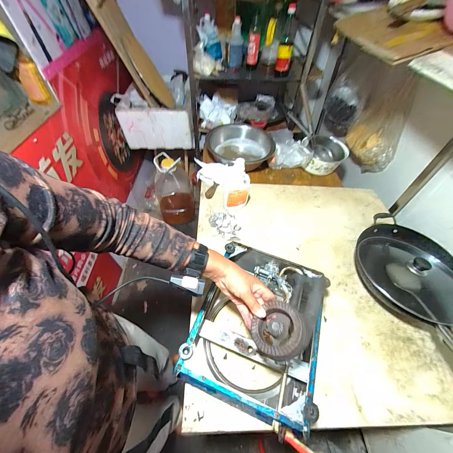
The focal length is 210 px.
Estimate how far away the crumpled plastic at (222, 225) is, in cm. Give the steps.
Opposite edges: (210, 226), (240, 226)
Actual size ≈ 10.9 cm
Apparent size = 240 − 210 = 30 px
Distance from the camera = focal length × actual size ÷ apparent size = 210 × 10.9 ÷ 30 = 76.3 cm
